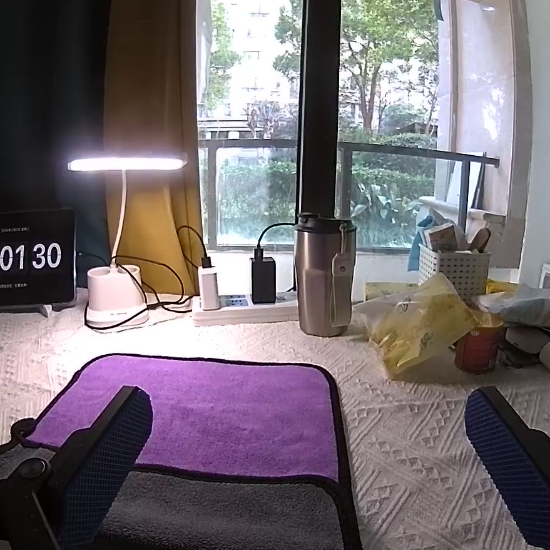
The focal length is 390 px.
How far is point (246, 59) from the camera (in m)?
1.16
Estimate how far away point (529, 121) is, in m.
1.98
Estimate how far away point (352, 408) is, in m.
0.37
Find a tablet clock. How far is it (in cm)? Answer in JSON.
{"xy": [15, 259], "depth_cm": 53.8}
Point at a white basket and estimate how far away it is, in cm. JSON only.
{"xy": [467, 268], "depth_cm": 56.1}
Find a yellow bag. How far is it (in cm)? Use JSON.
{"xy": [428, 319], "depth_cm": 40.7}
